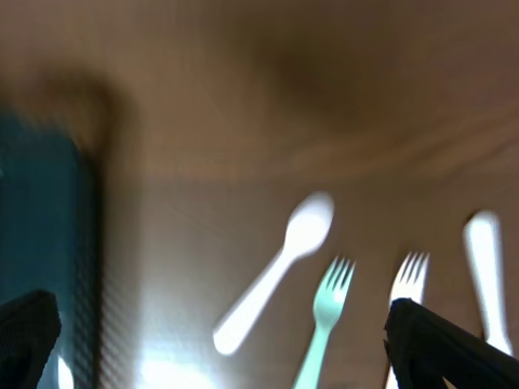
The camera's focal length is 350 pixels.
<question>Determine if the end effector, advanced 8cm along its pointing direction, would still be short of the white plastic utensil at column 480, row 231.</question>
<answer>yes</answer>
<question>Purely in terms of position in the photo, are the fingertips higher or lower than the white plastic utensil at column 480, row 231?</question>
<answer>The fingertips are lower in the photo.</answer>
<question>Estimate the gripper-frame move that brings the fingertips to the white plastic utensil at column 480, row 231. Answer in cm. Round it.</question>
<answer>Measured from the fingertips in gripper coordinates, the white plastic utensil at column 480, row 231 lies 23cm to the right, 9cm down and 19cm forward.</answer>
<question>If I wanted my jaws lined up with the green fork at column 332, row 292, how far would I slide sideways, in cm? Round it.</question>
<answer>Laterally, the green fork at column 332, row 292 lies away from the gripper tips by 10cm to the right.</answer>
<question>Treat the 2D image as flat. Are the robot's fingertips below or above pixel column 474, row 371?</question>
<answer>In the 2D image, the robot's fingertips are above pixel column 474, row 371.</answer>
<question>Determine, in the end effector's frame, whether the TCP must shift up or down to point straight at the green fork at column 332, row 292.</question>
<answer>For pointing at the green fork at column 332, row 292, the required vertical shift in the gripper's own frame is down.</answer>
